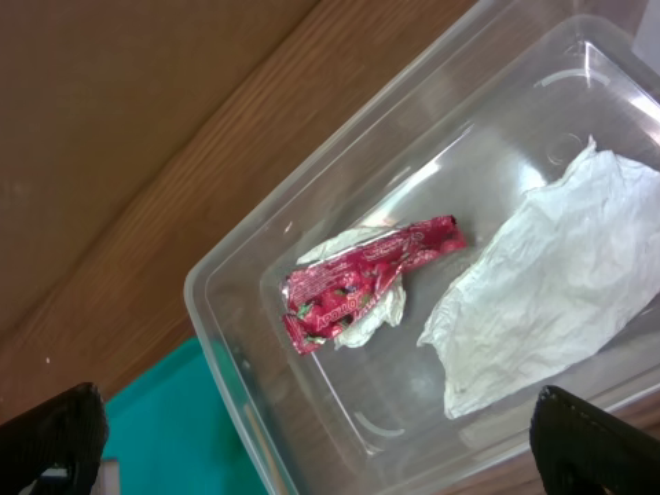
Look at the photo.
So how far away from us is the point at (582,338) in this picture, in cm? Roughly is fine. Measured from the camera, the point at (582,338) is 26 cm away.
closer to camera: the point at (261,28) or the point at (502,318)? Between the point at (502,318) and the point at (261,28), the nearer to the camera turns out to be the point at (502,318).
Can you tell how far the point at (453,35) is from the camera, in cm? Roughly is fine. The z-distance from the camera to the point at (453,35) is 24 cm.
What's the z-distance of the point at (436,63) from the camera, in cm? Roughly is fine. The point at (436,63) is at a depth of 25 cm.
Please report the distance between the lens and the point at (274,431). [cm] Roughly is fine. The camera's distance to the point at (274,431) comes out to 39 cm.
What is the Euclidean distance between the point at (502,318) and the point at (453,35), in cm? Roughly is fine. The direct distance between the point at (502,318) and the point at (453,35) works out to 17 cm.
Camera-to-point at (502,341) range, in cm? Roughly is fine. The point at (502,341) lies at roughly 29 cm from the camera.
